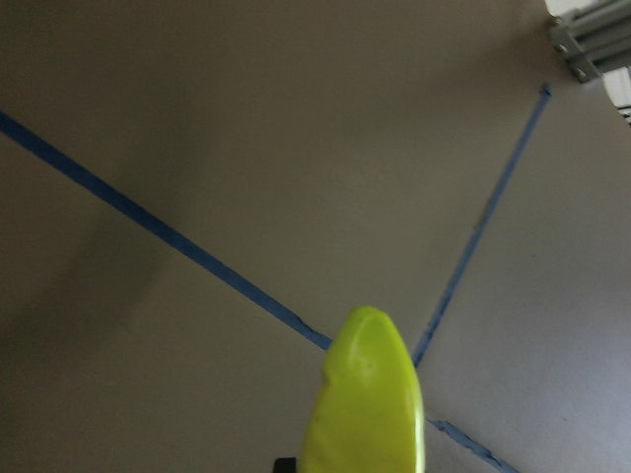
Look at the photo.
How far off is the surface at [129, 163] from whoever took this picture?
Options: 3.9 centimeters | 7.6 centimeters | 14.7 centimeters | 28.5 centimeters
28.5 centimeters
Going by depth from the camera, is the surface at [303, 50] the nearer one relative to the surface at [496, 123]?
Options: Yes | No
Yes
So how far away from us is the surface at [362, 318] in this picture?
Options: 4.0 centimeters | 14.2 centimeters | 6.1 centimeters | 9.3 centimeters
14.2 centimeters
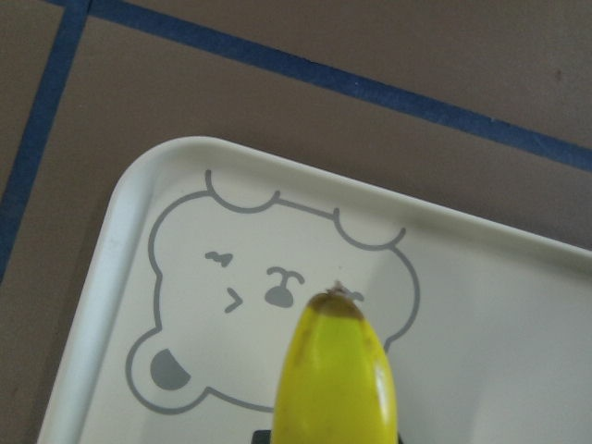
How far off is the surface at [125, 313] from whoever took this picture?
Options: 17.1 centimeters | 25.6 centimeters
17.1 centimeters
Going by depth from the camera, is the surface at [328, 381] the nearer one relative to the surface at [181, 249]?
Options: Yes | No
Yes
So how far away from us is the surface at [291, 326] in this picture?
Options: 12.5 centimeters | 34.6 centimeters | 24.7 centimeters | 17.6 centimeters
17.6 centimeters
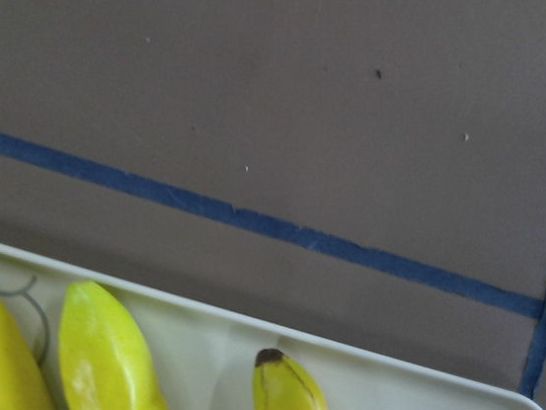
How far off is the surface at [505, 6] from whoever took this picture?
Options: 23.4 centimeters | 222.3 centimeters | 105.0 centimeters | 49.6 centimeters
23.4 centimeters
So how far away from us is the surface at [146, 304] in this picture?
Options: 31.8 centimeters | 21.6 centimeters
21.6 centimeters
